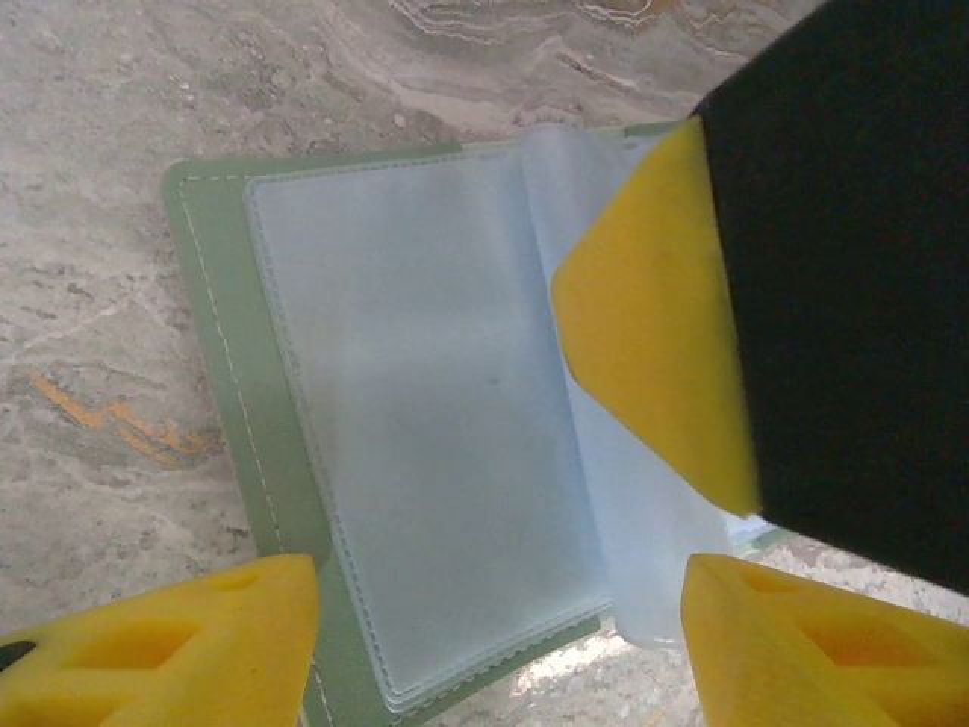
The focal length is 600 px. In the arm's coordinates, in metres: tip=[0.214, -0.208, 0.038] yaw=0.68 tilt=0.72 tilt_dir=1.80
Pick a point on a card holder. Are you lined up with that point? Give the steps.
Card holder: at (426, 439)
Spot straight below the gripper: (459, 569)
Gap right in the image ≈ -0.008 m
Gap up in the image ≈ 0.024 m
Image right, in the arm's axes = (cos(yaw), sin(yaw)) = (cos(0.68), sin(0.68)) = (0.778, 0.629)
Image up, in the arm's axes = (-sin(yaw), cos(yaw)) = (-0.629, 0.778)
Move = gap right · image right + gap up · image up = -0.008 · (0.778, 0.629) + 0.024 · (-0.629, 0.778) = (-0.021, 0.014) m
Goal = tip + move = (0.214, -0.208) + (-0.021, 0.014) = (0.193, -0.194) m
Distance to move = √((-0.021)² + 0.014²) = 0.025 m
Lined up (within 0.02 m)? 0.025 ≥ 0.02, so no
